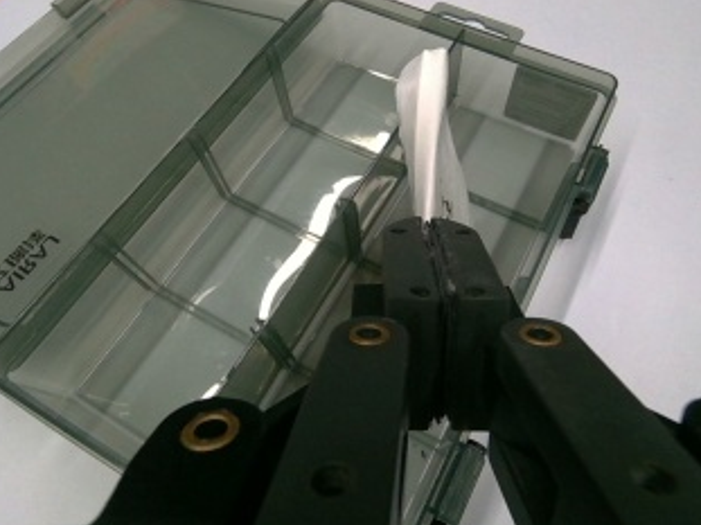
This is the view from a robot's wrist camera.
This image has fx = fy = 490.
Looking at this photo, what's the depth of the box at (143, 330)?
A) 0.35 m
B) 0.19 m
B
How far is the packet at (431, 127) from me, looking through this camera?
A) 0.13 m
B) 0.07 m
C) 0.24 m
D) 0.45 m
A
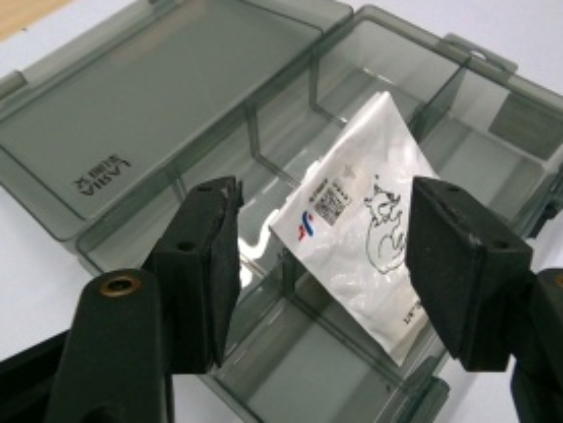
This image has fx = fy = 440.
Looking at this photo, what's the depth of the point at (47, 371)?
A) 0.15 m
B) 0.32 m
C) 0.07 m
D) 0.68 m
C
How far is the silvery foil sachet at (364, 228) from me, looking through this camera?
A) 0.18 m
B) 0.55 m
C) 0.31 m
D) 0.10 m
A
